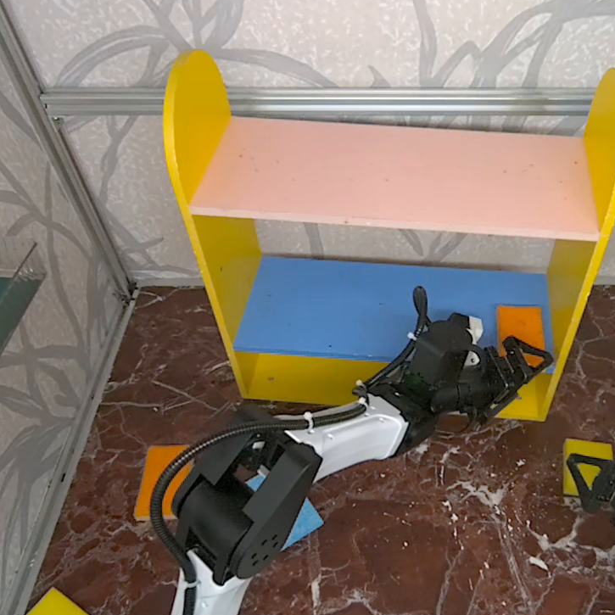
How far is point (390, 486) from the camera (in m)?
0.96
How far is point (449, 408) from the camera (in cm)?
80.3
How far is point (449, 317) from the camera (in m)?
0.91
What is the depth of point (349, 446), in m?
0.63
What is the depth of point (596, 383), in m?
1.09
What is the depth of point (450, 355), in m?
0.74
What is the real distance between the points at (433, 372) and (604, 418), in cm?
44.0
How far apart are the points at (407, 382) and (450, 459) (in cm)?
27.2
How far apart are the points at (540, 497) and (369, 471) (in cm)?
26.7
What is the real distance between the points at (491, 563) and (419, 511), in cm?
12.7
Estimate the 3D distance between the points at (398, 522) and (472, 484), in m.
0.13
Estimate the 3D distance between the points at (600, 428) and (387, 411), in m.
0.49
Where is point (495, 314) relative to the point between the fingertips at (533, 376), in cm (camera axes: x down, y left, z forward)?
-9.3, 4.0, 8.7
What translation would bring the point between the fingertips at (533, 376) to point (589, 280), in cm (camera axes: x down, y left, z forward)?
-12.8, -4.5, -11.9
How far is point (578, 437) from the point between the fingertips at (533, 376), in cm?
18.7
